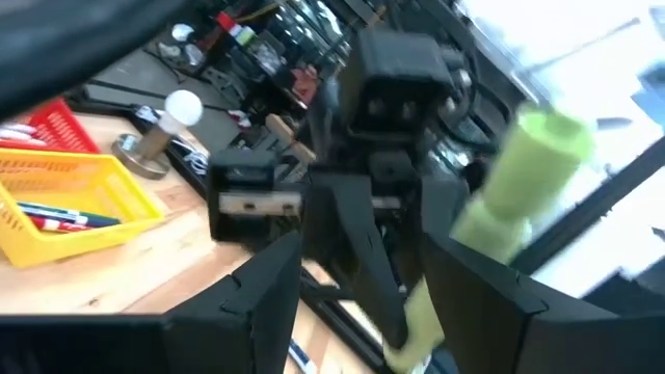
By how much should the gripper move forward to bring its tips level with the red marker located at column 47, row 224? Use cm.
21.6 cm

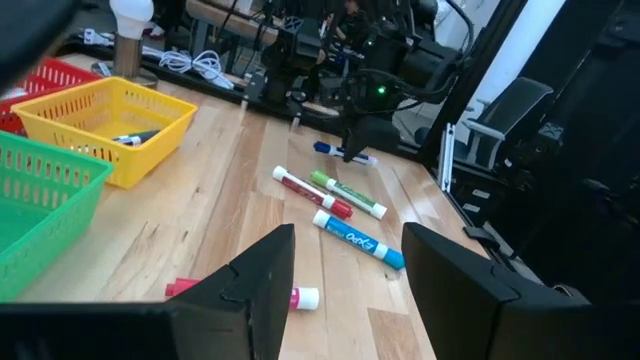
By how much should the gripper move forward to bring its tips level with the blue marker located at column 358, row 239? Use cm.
23.7 cm

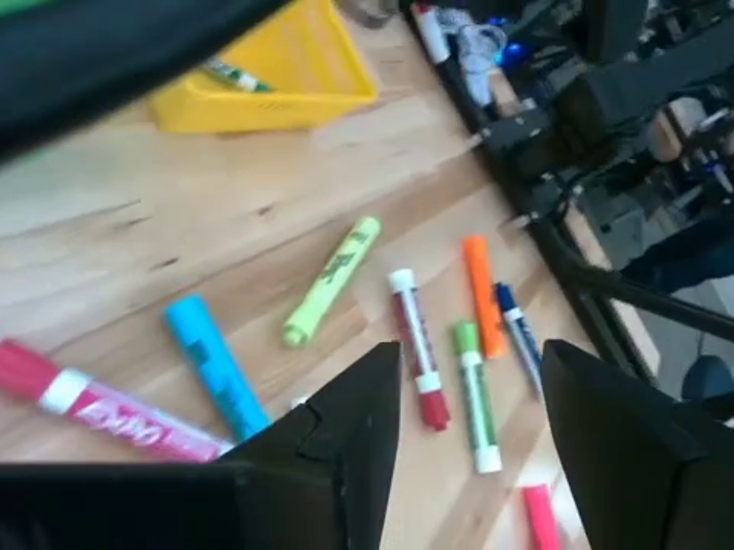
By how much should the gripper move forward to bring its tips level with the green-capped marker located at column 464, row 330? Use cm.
27.5 cm

